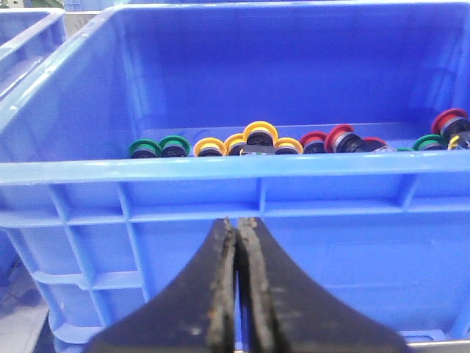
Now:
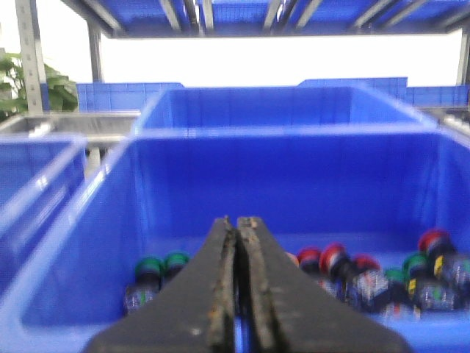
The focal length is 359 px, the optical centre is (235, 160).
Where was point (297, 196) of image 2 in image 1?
[303, 81]
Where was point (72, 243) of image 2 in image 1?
[48, 100]
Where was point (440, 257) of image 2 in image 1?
[456, 136]
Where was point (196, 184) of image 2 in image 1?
[192, 67]
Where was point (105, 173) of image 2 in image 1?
[84, 37]
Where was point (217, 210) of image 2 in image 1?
[215, 97]
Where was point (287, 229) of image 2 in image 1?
[290, 118]
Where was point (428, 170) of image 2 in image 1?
[450, 50]
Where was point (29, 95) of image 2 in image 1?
out of view
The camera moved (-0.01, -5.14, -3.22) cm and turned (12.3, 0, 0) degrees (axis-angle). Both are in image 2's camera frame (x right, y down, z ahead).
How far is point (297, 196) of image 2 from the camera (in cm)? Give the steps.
Match in image 1: (303, 81)
Lens distortion: small
Corrected for the turn = (303, 81) rotated by (-12.3, 0, 0) degrees = (301, 159)
Parallax in y = 159 - 196 = -37 px
Pixels from centre = 159 - 160 = -1 px
Depth = (focal length · move down - pixels from centre · move ahead) / parallax = (359 · (-5.14) - (-1) · (-3.22)) / (-37) = (-1845.26 - 3.22) / (-37) = -1848.48 / (-37) = 50.0 cm
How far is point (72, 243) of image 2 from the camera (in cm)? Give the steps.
Match in image 1: (48, 100)
Lens distortion: small
Corrected for the turn = (48, 100) rotated by (-12.3, 0, 0) degrees = (50, 178)
Parallax in y = 178 - 243 = -65 px
Pixels from centre = 178 - 160 = 18 px
Depth = (focal length · move down - pixels from centre · move ahead) / parallax = (359 · (-5.14) - 18 · (-3.22)) / (-65) = (-1845.26 - (-57.96)) / (-65) = -1787.3 / (-65) = 27.5 cm
